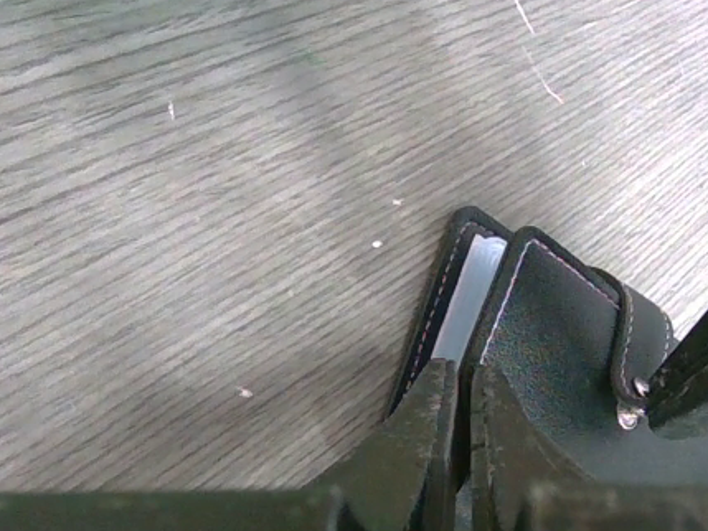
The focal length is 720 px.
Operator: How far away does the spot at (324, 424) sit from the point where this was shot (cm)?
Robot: 15.3 centimetres
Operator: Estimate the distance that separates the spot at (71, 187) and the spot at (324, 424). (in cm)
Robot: 6.6 centimetres
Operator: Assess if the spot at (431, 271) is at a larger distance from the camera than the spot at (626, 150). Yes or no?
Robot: No
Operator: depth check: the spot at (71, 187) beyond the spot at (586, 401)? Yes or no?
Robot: No
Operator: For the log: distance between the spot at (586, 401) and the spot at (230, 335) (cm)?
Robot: 8.1 centimetres
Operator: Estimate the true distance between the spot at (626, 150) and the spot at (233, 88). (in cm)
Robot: 12.9 centimetres
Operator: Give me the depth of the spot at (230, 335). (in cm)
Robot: 14.5 centimetres
